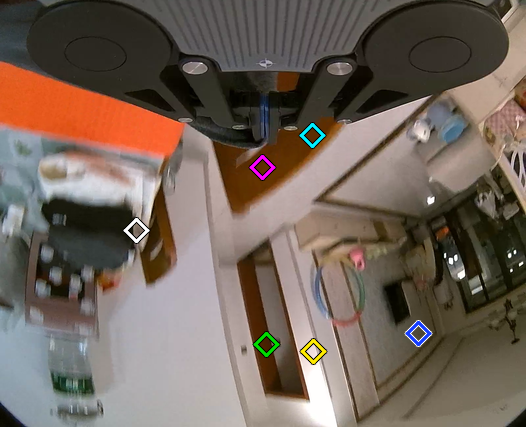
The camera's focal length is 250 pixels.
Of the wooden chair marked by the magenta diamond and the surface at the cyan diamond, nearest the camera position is the surface at the cyan diamond.
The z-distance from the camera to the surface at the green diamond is 3.05 metres.
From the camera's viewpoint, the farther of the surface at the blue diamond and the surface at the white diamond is the surface at the blue diamond.
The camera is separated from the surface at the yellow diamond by 2.24 metres.
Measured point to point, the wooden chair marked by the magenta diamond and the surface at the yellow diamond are 2.49 metres apart.
